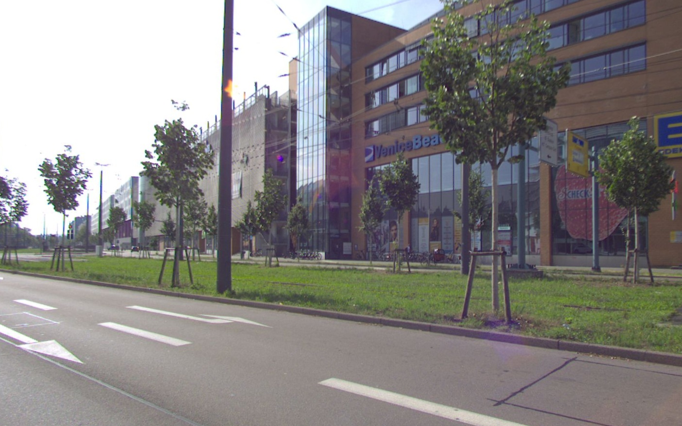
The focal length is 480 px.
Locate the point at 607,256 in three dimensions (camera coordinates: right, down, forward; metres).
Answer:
(19.65, 3.15, 34.93)

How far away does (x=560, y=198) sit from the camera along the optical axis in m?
37.6

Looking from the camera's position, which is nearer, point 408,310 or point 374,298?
point 408,310

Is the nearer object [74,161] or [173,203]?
[173,203]

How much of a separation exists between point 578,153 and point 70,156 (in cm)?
2664

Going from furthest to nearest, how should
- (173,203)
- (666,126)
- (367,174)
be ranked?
(367,174)
(666,126)
(173,203)

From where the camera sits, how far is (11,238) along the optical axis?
3251 centimetres

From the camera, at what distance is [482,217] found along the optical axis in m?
35.0

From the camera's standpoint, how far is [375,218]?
4141 cm

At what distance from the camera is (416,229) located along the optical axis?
48908 millimetres

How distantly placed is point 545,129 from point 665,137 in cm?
3068

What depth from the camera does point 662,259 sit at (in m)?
32.2

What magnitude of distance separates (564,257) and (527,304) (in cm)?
2796

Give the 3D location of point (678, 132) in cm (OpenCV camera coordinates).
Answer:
(2262, -522, 3182)

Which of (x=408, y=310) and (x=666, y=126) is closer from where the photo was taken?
(x=408, y=310)

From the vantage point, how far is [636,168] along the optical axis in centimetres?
1771

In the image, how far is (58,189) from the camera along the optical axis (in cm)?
2435

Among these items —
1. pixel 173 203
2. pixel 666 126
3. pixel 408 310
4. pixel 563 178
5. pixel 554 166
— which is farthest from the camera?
pixel 563 178

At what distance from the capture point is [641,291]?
51.7ft

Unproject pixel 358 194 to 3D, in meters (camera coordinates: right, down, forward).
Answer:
(2.17, -2.15, 57.24)

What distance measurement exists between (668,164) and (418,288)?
9761mm

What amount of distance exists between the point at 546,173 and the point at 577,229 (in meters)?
4.98

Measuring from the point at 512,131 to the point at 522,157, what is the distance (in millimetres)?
497
